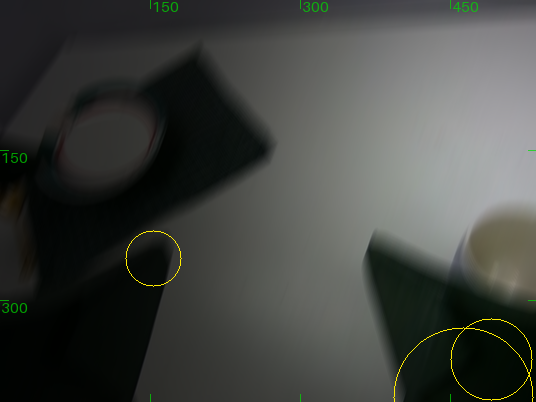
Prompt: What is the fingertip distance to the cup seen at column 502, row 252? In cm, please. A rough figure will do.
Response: 28

